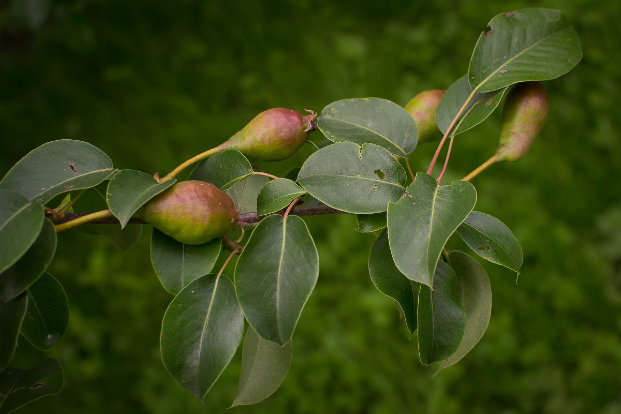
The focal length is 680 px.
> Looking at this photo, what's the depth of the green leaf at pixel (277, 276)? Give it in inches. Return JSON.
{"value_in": 12.3}
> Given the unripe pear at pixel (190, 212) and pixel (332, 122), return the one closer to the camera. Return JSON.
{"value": "unripe pear at pixel (190, 212)"}
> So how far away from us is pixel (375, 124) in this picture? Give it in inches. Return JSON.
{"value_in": 14.8}
